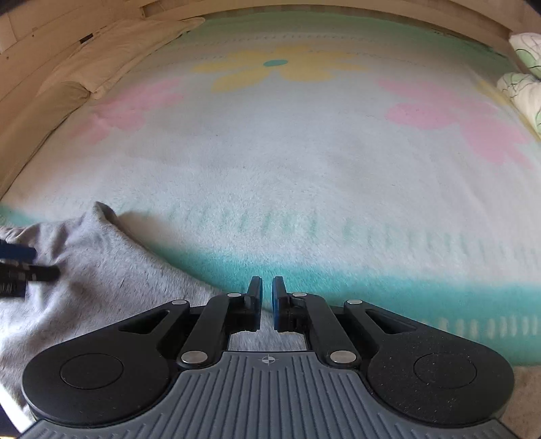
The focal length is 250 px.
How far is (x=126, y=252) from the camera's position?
0.176 metres

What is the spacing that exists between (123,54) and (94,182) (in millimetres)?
652

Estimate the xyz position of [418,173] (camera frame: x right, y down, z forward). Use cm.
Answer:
(16.6, -6.0, 23.8)

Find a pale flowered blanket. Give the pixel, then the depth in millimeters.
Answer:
(271, 176), 255 millimeters

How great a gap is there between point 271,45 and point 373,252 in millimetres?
587

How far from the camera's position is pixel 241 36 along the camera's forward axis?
60.0cm

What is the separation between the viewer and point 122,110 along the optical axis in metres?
0.428

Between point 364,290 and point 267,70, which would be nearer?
point 364,290

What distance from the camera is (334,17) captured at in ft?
2.229

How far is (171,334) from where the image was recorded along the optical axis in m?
0.070

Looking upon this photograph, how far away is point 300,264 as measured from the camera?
20.1 cm

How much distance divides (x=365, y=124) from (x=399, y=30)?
72.8 centimetres

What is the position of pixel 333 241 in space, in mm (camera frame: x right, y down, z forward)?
(56, 11, 207)

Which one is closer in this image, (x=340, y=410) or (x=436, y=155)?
(x=340, y=410)

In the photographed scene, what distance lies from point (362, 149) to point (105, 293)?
0.959 feet

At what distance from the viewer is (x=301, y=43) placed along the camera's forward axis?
1.663 ft

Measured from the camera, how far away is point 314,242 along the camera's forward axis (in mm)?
209

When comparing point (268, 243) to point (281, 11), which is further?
point (281, 11)
